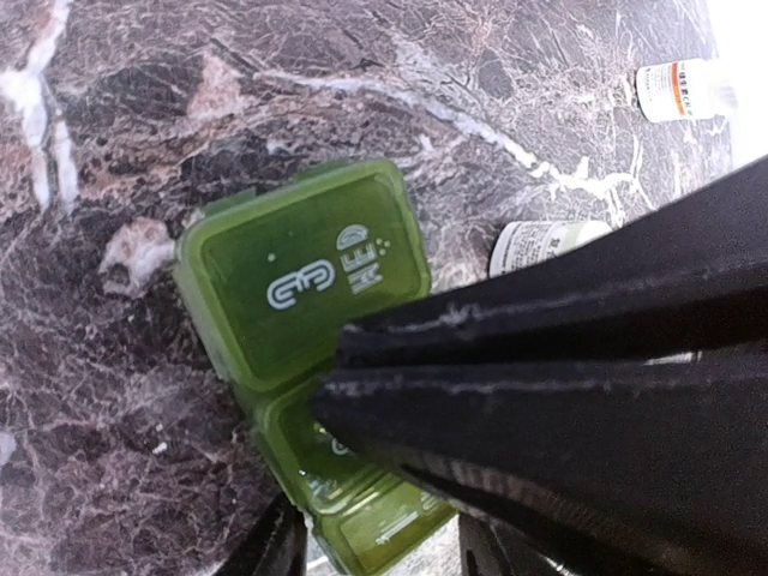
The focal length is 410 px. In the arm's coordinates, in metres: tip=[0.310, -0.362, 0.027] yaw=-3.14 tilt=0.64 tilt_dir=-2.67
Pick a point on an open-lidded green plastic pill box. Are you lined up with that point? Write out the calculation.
Open-lidded green plastic pill box: pixel (300, 282)
Spot straight below the gripper: (383, 507)
Offset right in the image ~ -0.023 m
Offset up in the image ~ 0.059 m
Image right, in the arm's axes = (cos(yaw), sin(yaw)) = (cos(-3.14), sin(-3.14)) = (-1.000, -0.002)
Image up, in the arm's axes = (-sin(yaw), cos(yaw)) = (0.002, -1.000)
Move = offset right * image right + offset up * image up = -0.023 * (-1.000, -0.002) + 0.059 * (0.002, -1.000) = (0.023, -0.059) m
New position = tip + move = (0.310, -0.362) + (0.023, -0.059) = (0.333, -0.421) m
Distance to move = sqrt(0.023**2 + (-0.059)**2) = 0.063 m
Lined up (within 0.02 m)? 0.063 >= 0.02, so no
